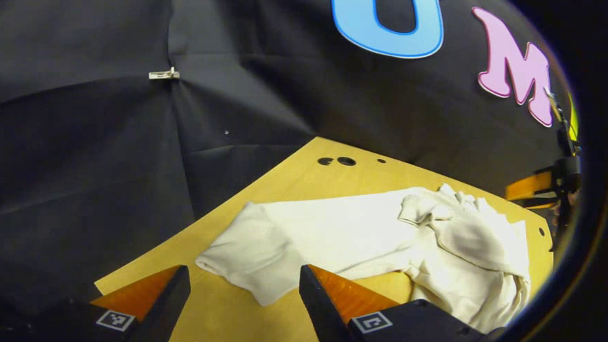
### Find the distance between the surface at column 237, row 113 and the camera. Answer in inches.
It's roughly 25.9 inches from the lens.

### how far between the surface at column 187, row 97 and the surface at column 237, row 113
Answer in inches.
Looks like 6.6 inches.

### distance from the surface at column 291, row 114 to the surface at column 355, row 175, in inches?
Around 12.4 inches, point to point.

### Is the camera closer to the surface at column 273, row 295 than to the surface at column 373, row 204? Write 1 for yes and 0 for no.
1

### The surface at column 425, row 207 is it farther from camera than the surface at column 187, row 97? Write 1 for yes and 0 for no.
0

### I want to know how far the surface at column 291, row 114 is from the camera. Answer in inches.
I'd say 27.7 inches.

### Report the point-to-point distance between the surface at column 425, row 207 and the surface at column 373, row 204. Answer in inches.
Straight line: 4.7 inches.

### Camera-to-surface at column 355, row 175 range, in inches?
Around 21.9 inches.

